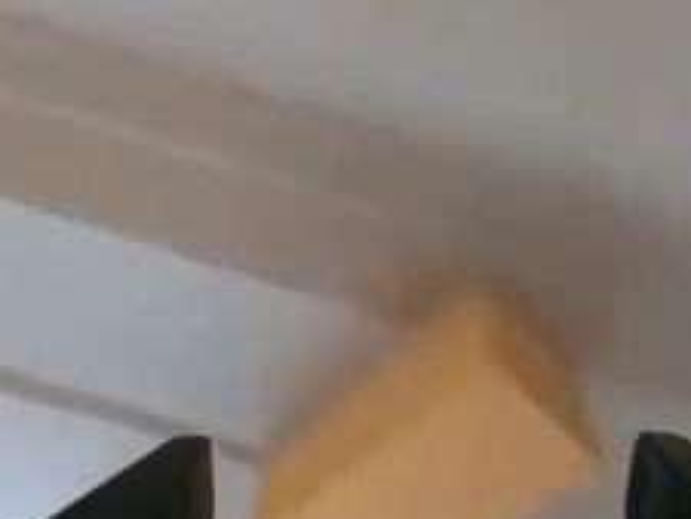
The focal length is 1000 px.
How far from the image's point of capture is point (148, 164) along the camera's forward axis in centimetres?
18.7

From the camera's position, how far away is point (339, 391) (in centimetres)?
20.4

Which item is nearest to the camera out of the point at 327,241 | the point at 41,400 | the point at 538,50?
the point at 538,50

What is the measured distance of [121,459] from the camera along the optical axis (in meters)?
0.22

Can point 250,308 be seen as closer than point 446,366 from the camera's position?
No

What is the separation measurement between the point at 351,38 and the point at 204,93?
2.9 centimetres

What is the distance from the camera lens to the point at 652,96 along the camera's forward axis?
0.17 meters

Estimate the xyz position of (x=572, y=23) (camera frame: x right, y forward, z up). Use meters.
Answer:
(0.037, 0.166, 0.039)

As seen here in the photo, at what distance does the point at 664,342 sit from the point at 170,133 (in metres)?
0.10

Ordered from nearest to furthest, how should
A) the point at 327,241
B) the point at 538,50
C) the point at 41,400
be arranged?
the point at 538,50, the point at 327,241, the point at 41,400

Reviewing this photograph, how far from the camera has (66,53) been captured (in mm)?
178

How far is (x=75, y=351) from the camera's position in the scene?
0.683ft

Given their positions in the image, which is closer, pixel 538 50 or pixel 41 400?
pixel 538 50

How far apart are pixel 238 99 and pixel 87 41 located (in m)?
0.03

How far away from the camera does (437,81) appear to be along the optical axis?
173mm

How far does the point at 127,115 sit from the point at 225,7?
0.03 m

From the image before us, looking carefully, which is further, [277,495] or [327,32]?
[277,495]

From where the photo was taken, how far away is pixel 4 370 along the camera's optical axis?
8.37 inches

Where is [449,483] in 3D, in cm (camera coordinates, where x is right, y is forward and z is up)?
(1.9, 17.6, -4.0)

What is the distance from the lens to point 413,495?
7.03 inches

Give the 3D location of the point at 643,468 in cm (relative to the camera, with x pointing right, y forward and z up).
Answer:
(3.1, 10.1, -2.1)

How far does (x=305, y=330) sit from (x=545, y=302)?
0.05 metres

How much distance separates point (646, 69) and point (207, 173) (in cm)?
8.0
